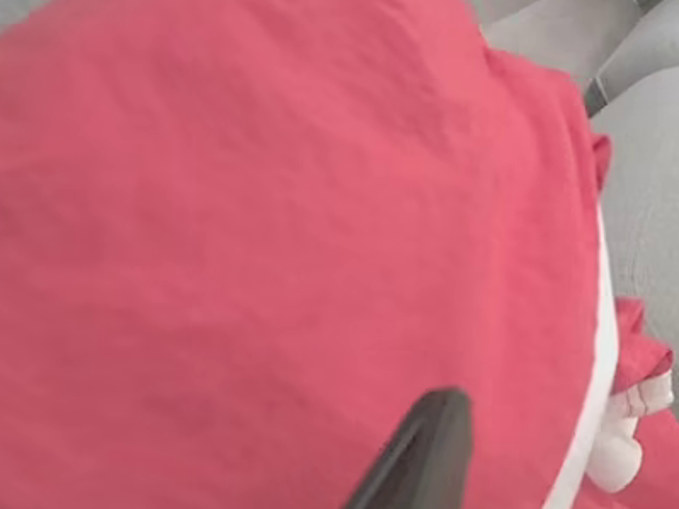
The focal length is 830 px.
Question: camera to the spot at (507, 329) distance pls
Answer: 17.3 cm

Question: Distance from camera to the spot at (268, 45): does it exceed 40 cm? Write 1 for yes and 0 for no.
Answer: 0

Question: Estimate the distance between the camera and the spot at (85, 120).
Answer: 15.7 cm

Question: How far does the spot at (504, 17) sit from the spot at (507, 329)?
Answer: 183.5 cm

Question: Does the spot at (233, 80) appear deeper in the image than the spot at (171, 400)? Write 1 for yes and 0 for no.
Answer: 1

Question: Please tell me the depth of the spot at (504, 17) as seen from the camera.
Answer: 189.5 cm

